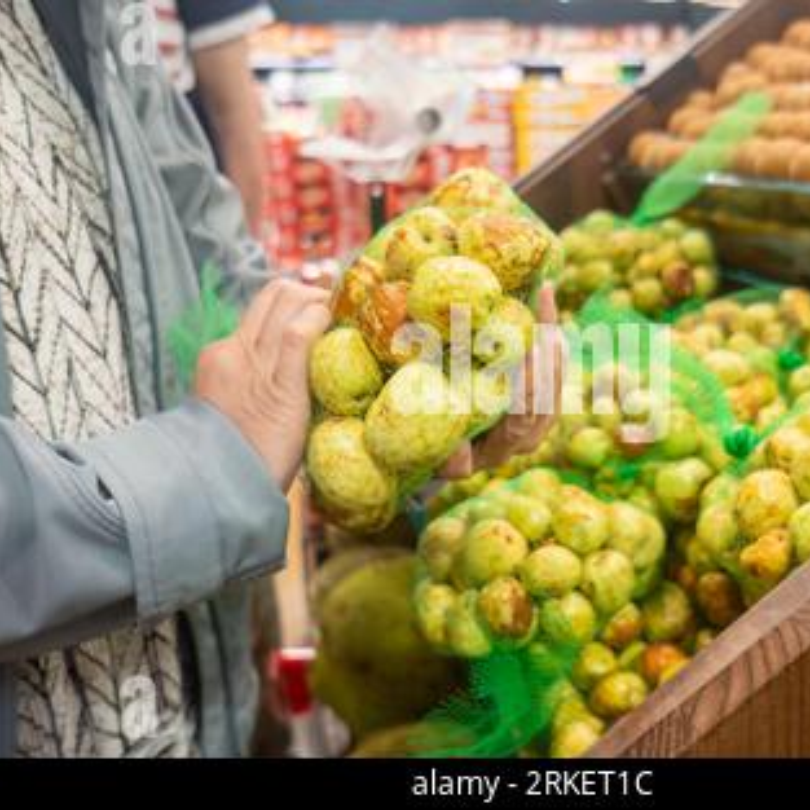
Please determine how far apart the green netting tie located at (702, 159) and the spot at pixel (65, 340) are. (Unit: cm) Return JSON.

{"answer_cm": 66.5}

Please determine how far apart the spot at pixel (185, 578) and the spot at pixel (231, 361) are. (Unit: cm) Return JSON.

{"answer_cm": 11.4}

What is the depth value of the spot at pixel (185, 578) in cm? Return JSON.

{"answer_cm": 87.8}

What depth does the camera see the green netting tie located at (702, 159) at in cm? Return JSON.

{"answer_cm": 146.9}

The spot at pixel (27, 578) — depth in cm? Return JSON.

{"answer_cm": 85.5}

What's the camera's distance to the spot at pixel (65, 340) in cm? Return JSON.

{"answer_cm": 96.9}

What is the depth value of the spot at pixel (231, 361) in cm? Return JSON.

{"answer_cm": 90.0}

